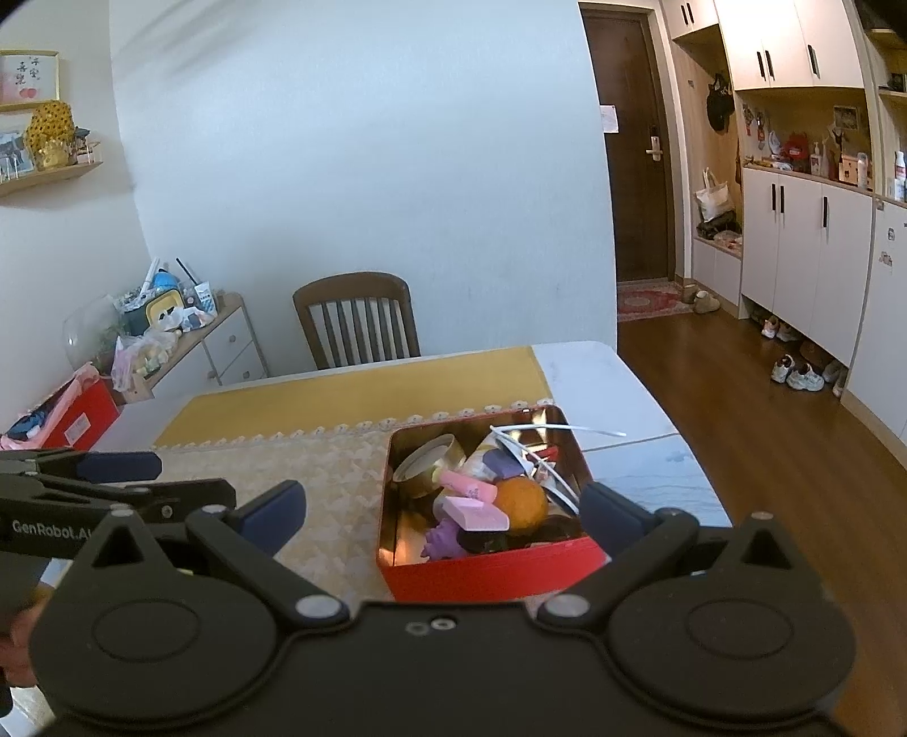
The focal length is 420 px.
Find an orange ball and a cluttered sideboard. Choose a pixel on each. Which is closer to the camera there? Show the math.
Orange ball: pixel (521, 505), depth ≈ 33.8 cm
Cluttered sideboard: pixel (189, 339), depth ≈ 106.6 cm
Comparison: 33.8 < 106.6
Closer to the camera: orange ball
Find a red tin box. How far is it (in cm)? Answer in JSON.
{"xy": [482, 572], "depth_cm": 29.0}
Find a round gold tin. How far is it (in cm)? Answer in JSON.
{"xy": [427, 462], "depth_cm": 40.7}
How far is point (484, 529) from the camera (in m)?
0.311
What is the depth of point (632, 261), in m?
2.755
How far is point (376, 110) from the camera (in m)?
1.054
